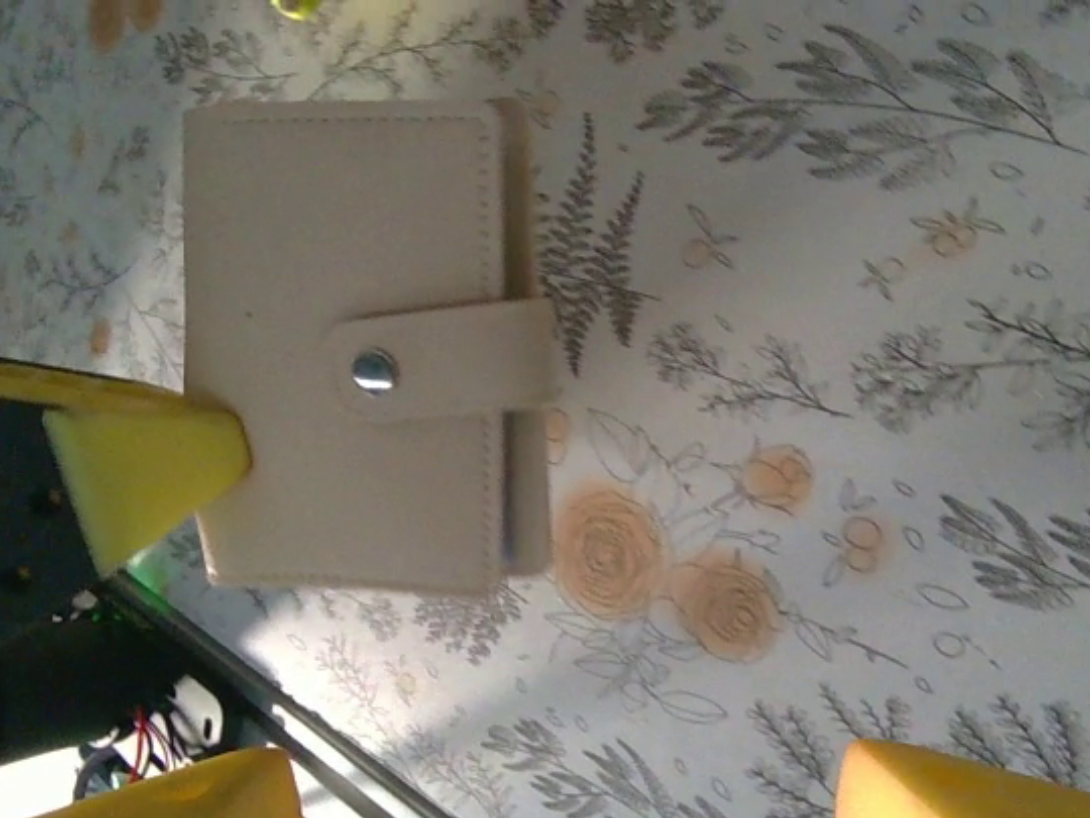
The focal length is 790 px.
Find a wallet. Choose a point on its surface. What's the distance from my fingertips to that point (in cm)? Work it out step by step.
Where the fingertips would meet: pixel (569, 784), depth ≈ 9.3 cm
Wallet: pixel (372, 322), depth ≈ 16.1 cm
Forward = object depth - fingertip depth = 16.1 - 9.3 = 6.8 cm
Right of the fingertips ≈ -3.9 cm
Down from the fingertips ≈ -6.9 cm
Total distance = √(forward² + right² + down²) = √(6.8² + (-3.9)² + (-6.9)²) = 10.4 cm
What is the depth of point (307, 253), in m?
0.16
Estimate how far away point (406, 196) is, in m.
0.16
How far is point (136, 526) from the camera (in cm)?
16.0
